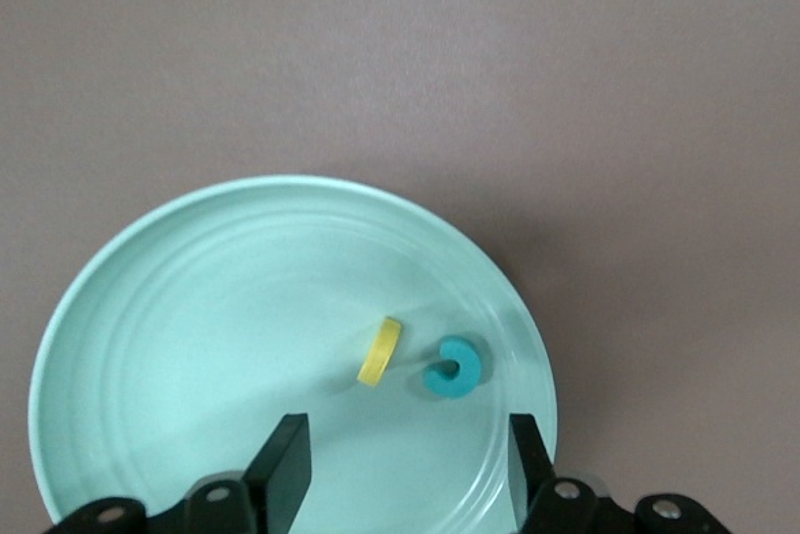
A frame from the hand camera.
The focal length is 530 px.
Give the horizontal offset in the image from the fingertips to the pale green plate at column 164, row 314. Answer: left by 9.8 centimetres
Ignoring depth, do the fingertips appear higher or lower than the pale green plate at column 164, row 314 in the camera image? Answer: lower
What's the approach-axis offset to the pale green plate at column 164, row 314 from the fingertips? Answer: 4.4 centimetres
